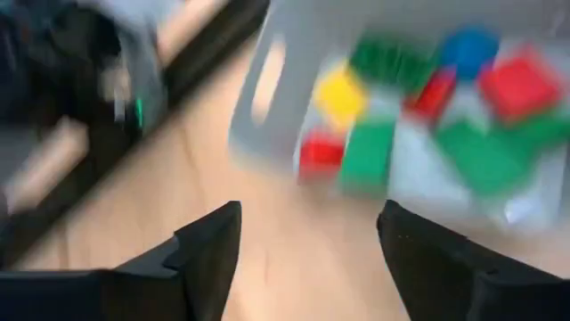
Input: Reading the image from its left edge, does the small blue block at pixel [469, 48] come later than the green block at pixel [362, 176]?
Output: yes
Input: Would a person facing the camera see the small blue block at pixel [469, 48] to the left of the green block at pixel [362, 176]?
Output: yes
Input: Scanning the photo from top to bottom, which of the green block at pixel [362, 176] or the small blue block at pixel [469, 48] would you reach last?
Output: the green block
